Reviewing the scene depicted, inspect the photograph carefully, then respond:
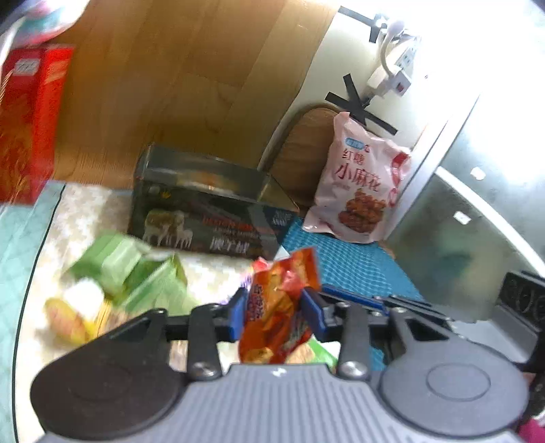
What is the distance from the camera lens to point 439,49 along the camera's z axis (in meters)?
0.392

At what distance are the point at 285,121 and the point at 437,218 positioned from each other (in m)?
0.434

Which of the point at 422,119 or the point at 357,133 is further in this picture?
the point at 422,119

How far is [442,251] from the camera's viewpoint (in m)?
0.529

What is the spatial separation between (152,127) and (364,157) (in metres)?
0.356

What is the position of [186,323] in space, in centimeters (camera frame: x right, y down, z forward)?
(-3.4, 3.3, 8.4)

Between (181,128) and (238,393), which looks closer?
(238,393)

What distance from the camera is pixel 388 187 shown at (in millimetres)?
461

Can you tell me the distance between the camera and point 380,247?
0.534m

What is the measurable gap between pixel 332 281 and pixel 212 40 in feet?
1.249

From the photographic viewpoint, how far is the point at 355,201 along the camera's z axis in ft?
1.462

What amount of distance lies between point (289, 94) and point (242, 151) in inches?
4.91

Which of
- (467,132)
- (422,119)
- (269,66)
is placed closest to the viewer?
(269,66)

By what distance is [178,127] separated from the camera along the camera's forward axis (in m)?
0.336

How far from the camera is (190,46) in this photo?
0.842 feet

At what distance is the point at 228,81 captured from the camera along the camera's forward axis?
0.312 m

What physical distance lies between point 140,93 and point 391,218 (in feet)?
2.073

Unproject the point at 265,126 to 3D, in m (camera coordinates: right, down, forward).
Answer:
(-0.022, -0.174, 0.386)

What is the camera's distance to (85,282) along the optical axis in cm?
15.5

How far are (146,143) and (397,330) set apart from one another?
1.271 feet

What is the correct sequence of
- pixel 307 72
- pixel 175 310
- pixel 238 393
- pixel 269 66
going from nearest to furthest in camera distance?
pixel 238 393 < pixel 175 310 < pixel 269 66 < pixel 307 72

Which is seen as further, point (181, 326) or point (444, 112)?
point (444, 112)

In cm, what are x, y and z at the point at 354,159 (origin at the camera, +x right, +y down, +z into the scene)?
(13.3, -13.0, 42.1)
